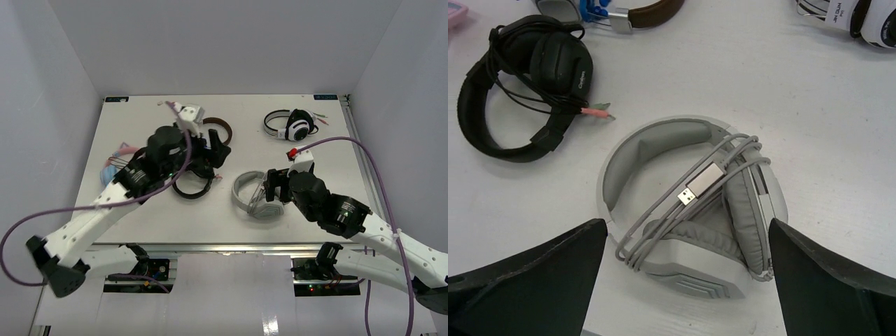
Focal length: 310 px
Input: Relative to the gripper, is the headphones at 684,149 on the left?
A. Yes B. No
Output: A
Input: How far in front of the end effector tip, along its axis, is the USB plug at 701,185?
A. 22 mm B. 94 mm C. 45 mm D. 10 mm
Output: B
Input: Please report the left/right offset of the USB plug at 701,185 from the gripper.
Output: Right by 7 mm
